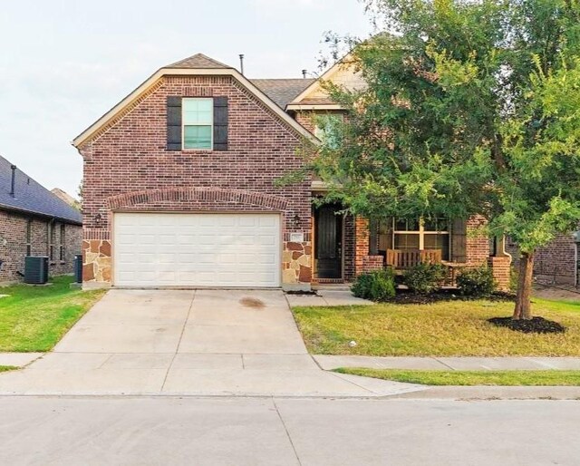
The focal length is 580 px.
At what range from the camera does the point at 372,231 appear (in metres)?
16.8

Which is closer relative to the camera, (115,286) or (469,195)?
(469,195)

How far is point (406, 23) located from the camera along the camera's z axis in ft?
37.8

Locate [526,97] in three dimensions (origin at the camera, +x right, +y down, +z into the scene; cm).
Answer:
(409, -235, 1002)

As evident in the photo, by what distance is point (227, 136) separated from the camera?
1605cm

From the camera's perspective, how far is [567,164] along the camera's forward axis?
10.4 metres

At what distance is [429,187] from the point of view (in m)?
9.73

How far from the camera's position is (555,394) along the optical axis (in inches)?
301

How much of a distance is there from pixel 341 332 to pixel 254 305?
10.4 ft

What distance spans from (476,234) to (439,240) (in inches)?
304

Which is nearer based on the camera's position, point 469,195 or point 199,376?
point 199,376

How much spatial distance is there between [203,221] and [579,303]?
443 inches

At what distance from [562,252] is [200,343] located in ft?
56.9

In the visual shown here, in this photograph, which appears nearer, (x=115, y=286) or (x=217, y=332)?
(x=217, y=332)

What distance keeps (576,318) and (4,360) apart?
39.4ft

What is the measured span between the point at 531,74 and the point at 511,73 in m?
1.64

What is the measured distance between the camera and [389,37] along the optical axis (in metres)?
11.9

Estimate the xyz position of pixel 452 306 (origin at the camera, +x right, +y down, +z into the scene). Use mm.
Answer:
(4073, 1849, 14484)

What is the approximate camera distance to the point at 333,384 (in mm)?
8023

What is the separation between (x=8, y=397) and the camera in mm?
7164

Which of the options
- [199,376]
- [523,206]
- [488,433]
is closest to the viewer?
[488,433]

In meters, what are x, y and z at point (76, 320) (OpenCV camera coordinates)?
(-4.47, 1.83, 12.12)

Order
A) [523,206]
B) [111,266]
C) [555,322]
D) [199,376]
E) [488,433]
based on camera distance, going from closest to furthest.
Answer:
[488,433]
[199,376]
[523,206]
[555,322]
[111,266]
